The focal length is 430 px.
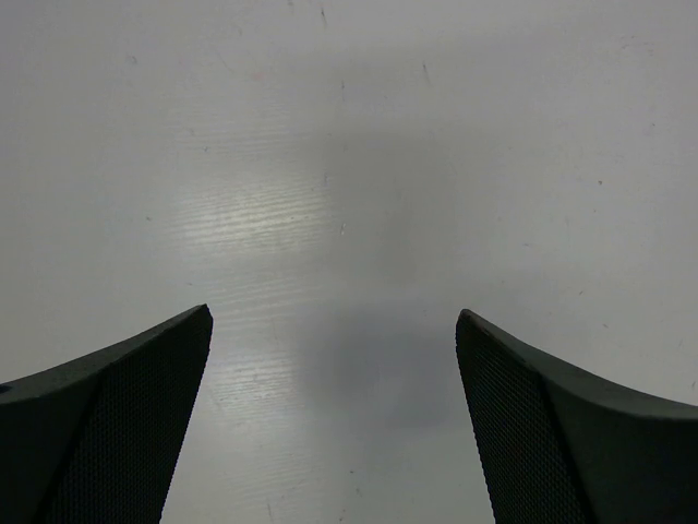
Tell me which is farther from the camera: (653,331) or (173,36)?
(653,331)

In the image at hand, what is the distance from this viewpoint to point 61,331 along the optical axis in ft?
1.001

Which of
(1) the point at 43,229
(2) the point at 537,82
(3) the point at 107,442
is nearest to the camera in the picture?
(3) the point at 107,442

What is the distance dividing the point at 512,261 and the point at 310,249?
0.155 meters

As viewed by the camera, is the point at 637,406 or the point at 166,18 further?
the point at 166,18

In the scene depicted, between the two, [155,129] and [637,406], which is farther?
[155,129]

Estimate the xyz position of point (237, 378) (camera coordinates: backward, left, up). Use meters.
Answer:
(-0.314, 0.081, -0.083)

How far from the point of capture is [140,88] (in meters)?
0.307

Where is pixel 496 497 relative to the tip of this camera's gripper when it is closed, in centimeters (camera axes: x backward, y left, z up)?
(4.3, -4.4, -4.1)

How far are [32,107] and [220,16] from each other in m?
0.150

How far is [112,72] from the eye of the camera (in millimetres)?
306

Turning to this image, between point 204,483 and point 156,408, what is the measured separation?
246mm

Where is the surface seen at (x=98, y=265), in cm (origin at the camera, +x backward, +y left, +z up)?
(-30.6, 18.0, -0.1)

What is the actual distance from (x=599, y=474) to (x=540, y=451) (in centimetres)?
1.9

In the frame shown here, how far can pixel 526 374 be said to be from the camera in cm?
8.9

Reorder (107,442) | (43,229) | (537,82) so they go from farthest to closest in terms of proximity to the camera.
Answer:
(537,82)
(43,229)
(107,442)

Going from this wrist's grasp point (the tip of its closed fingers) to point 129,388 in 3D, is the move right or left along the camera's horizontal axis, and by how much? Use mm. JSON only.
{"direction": "left", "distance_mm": 44}

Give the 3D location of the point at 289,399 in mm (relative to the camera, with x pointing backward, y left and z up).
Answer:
(-317, 43, -100)

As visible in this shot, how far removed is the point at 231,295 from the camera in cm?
31.3

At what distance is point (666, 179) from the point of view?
1.103ft

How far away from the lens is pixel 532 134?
1.076ft

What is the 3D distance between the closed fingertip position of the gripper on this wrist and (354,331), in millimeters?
173

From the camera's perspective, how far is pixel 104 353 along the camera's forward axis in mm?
101

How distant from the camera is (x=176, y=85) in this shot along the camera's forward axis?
309 mm

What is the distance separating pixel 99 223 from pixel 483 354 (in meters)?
0.293

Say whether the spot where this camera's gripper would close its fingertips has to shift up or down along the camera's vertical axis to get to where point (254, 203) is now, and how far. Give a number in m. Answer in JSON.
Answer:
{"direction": "up", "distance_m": 0.063}

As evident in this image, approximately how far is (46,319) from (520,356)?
0.330 metres
